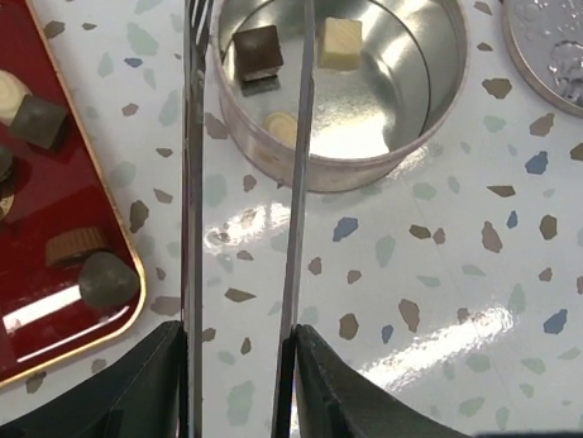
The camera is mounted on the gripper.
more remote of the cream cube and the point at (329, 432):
The cream cube
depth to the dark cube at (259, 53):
12 inches
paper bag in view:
No
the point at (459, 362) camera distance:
12 inches
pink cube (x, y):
Not in frame
